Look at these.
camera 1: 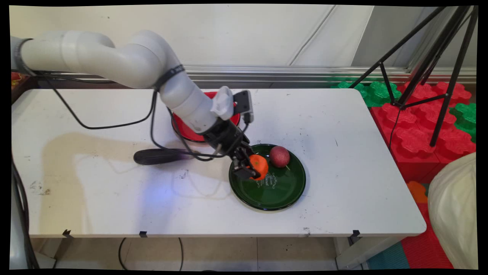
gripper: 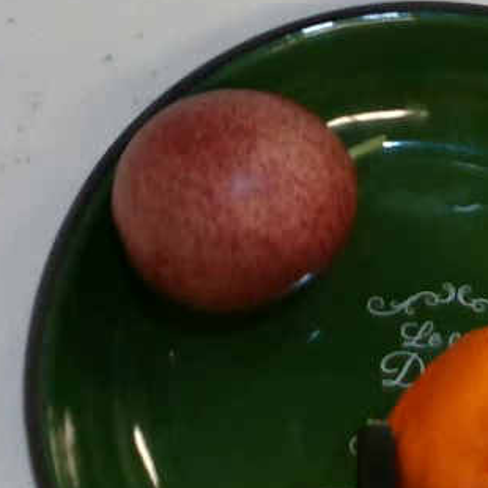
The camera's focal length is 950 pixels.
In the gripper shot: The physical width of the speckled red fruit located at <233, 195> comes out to 6.6 cm.
